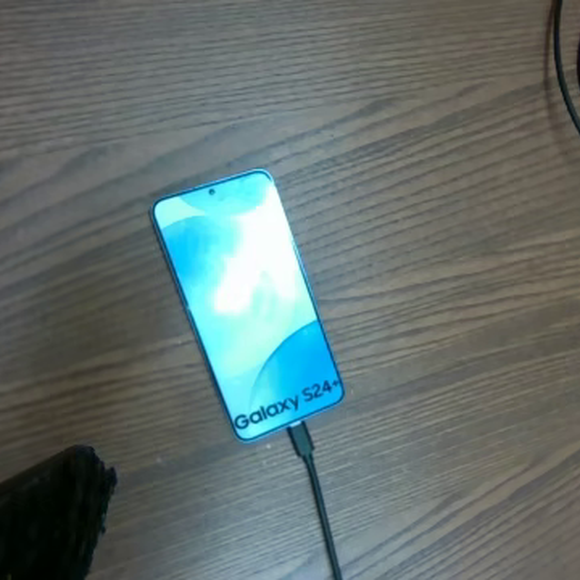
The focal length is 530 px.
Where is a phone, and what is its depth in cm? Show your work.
Location: (221, 223)
Opposite edges: (207, 185), (294, 423)
Span in pixels = sqrt((294 - 207)^2 + (423 - 185)^2) = 253 px
Actual span: about 15.6 cm
Depth = focal length * actual span / span in pixels = 530 * 15.6 / 253 = 32.7 cm
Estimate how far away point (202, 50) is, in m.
0.32
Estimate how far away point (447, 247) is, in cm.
37.2
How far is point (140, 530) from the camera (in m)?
0.32
